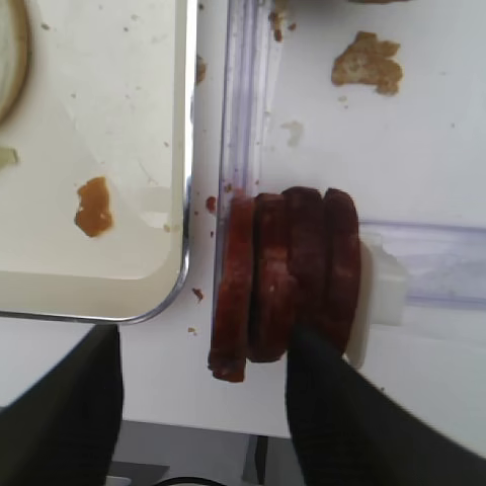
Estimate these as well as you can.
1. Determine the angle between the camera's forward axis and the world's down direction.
Approx. 15 degrees.
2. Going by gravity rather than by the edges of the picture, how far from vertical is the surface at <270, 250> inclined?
Approx. 61 degrees.
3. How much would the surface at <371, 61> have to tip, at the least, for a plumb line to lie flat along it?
Approx. 89 degrees.
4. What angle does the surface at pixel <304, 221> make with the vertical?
Approx. 40 degrees.
